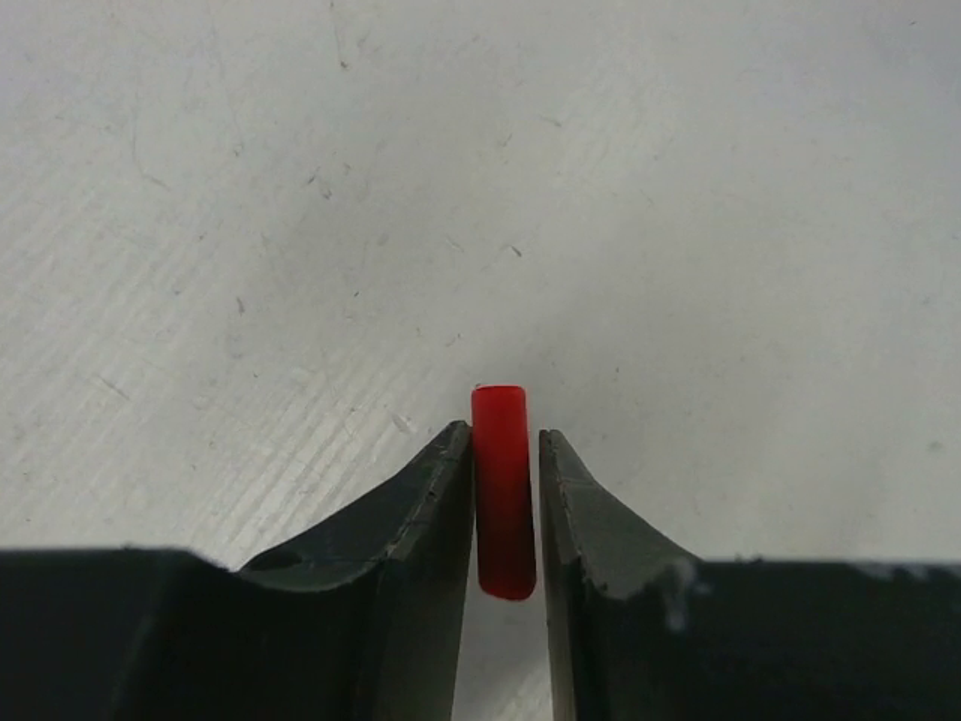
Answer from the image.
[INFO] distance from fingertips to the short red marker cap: 15 mm
